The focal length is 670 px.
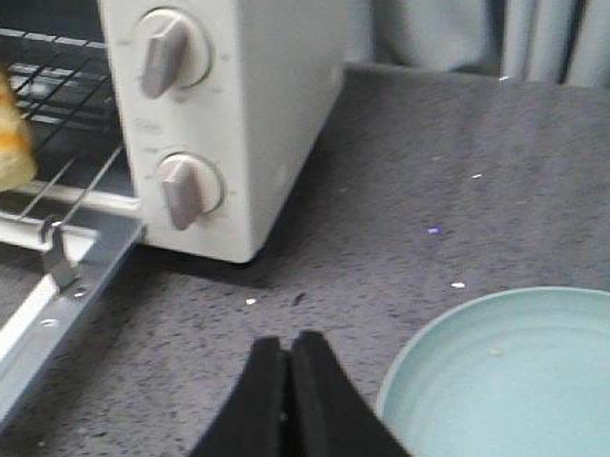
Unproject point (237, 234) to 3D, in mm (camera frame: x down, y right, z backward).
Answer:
(3, -36, -358)

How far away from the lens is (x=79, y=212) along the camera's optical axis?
0.386 m

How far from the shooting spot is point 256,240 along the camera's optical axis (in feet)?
1.199

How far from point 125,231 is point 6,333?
80mm

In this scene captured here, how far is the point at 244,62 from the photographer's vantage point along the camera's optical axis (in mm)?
293

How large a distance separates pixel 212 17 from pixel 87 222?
6.17 inches

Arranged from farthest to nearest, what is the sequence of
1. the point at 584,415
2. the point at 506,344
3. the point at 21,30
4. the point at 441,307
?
the point at 21,30 > the point at 441,307 > the point at 506,344 > the point at 584,415

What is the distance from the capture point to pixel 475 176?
1.574 feet

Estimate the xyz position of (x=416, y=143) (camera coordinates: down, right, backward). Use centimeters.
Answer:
(-6.5, 8.5, -51.3)

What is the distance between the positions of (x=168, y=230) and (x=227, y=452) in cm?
30.0

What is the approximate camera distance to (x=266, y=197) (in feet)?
1.207

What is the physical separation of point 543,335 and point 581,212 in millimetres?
126

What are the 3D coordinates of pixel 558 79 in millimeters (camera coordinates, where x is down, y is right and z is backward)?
(-131, 222, -595)

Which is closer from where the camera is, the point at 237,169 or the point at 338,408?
the point at 338,408

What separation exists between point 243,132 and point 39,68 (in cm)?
28.4

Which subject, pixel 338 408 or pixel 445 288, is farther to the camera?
pixel 445 288

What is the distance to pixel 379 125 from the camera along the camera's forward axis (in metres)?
0.534

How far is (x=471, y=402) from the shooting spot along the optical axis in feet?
1.088

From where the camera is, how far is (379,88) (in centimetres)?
57.7

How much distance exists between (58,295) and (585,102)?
436 mm

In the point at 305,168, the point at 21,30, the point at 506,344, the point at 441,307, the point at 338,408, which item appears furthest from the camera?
the point at 21,30

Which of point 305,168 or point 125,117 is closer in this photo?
point 125,117

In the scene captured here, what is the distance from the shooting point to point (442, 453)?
312 millimetres
